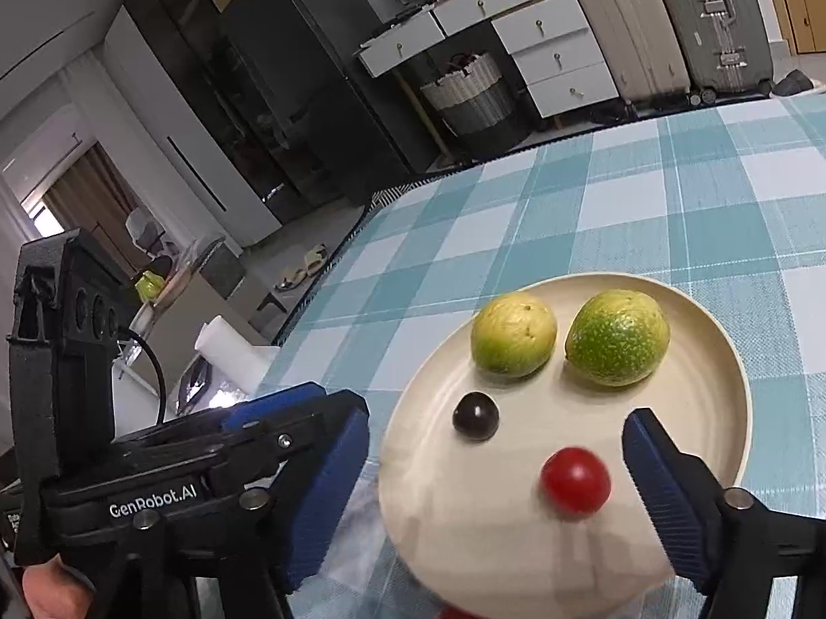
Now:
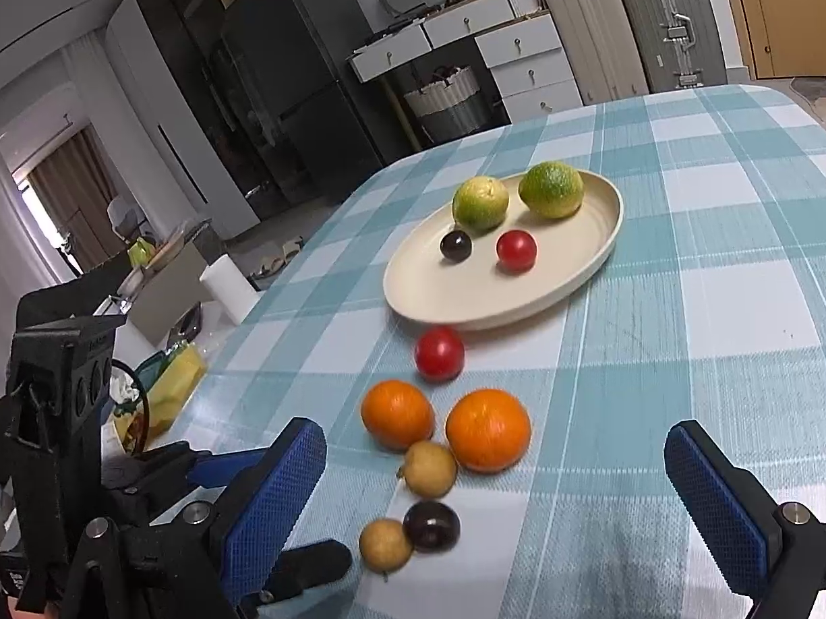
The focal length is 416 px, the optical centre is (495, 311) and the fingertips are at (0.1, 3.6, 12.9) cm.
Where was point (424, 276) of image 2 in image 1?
[434, 459]
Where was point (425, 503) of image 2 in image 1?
out of view
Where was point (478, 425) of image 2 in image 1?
out of view
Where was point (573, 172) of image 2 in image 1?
[650, 322]
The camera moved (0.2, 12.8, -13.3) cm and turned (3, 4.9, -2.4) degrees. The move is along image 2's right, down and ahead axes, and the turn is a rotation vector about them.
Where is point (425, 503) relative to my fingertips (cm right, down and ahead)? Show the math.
In image 1: out of view, so can't triangulate
Depth ≈ 18.1 cm
Right of the camera ≈ -3.3 cm
Down from the camera ≈ 9.2 cm
From the fingertips = (right, down, depth) − fingertips = (-3.3, 9.2, 18.1) − (0.1, 3.6, 12.9) = (-3.4, 5.6, 5.2) cm
Between the fingers? no
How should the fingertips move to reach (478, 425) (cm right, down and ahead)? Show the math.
In image 1: out of view, so can't triangulate
Depth ≈ 19.3 cm
Right of the camera ≈ -0.8 cm
Down from the camera ≈ 5.5 cm
From the fingertips = (right, down, depth) − fingertips = (-0.8, 5.5, 19.3) − (0.1, 3.6, 12.9) = (-0.9, 1.9, 6.4) cm
Between the fingers? no
